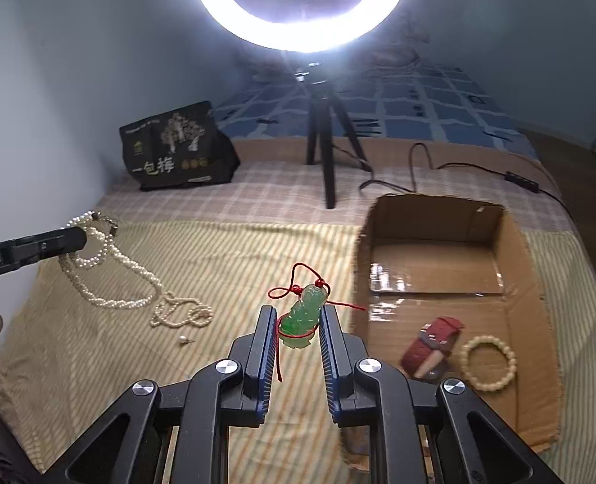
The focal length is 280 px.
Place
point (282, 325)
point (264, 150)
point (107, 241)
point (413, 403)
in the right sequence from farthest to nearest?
point (264, 150) → point (107, 241) → point (282, 325) → point (413, 403)

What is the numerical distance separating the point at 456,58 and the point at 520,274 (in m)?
1.48

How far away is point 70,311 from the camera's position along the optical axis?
1.060ft

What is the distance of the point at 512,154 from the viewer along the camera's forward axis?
436mm

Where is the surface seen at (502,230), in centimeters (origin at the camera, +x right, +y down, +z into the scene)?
(23.4, -1.3, 25.5)

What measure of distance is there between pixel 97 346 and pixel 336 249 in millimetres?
342

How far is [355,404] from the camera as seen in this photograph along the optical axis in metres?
0.07

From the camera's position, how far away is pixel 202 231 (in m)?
0.40

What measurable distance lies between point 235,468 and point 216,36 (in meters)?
1.22

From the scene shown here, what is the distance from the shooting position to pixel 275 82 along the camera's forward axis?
3.333 feet

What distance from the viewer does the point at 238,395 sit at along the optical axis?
6.8cm

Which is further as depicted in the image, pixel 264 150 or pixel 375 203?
pixel 264 150

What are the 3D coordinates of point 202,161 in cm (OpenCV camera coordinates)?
(-16.9, -14.3, 45.5)

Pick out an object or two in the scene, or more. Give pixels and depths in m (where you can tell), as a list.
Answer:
- green jade pendant [303,316]: 0.127 m
- open cardboard box [524,258]: 0.208 m
- cream bead bracelet [488,361]
- black tripod [326,154]: 0.373 m
- loose pearl earring [185,339]: 0.275 m
- black snack bag [178,152]: 0.458 m

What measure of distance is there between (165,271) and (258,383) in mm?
330

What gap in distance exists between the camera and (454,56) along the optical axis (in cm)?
106.6

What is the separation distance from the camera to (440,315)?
24.3cm

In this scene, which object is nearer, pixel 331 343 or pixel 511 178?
pixel 331 343
